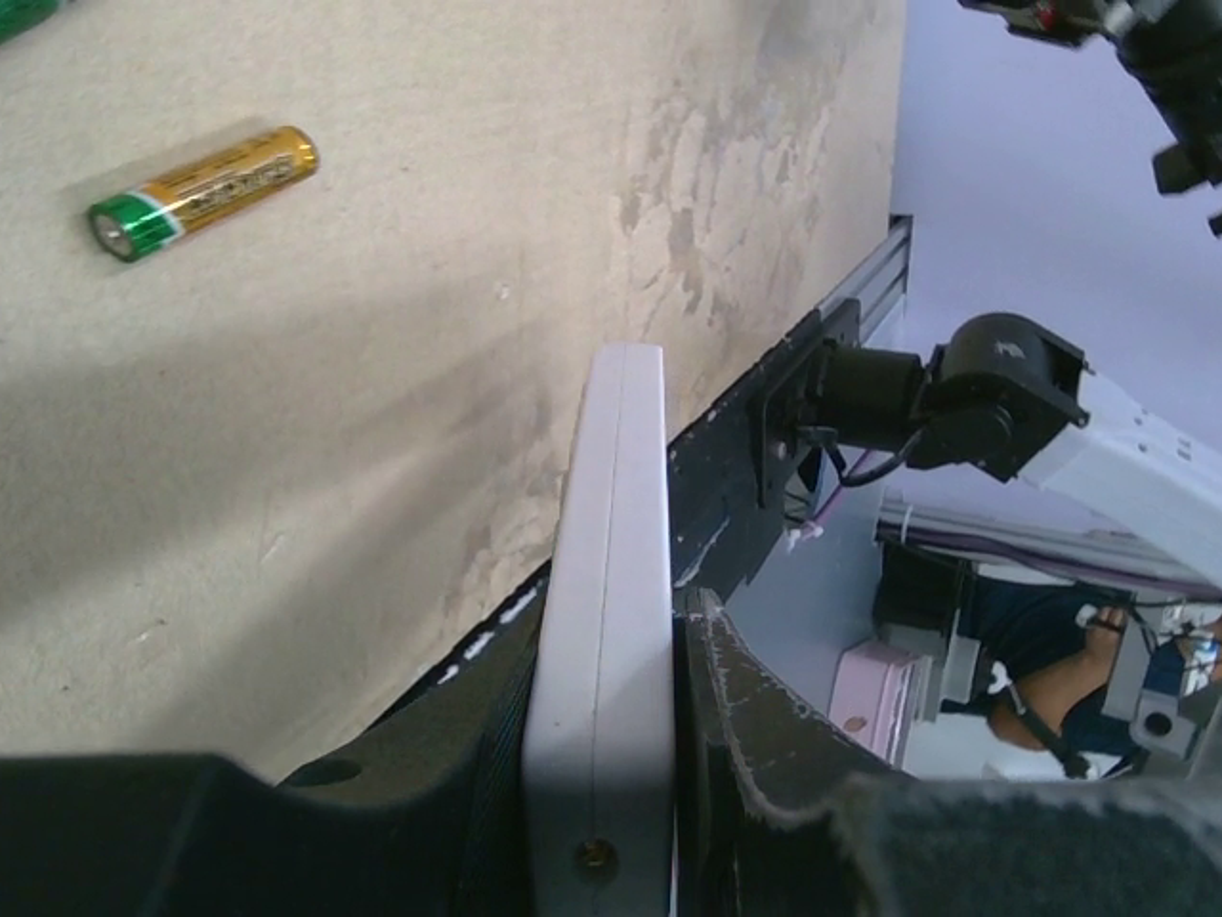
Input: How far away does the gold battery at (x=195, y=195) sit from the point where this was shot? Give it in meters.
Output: Roughly 0.139 m.
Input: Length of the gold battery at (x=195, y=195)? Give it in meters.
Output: Roughly 0.043 m.
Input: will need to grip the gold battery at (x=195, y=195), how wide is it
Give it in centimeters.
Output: Roughly 1.0 cm.
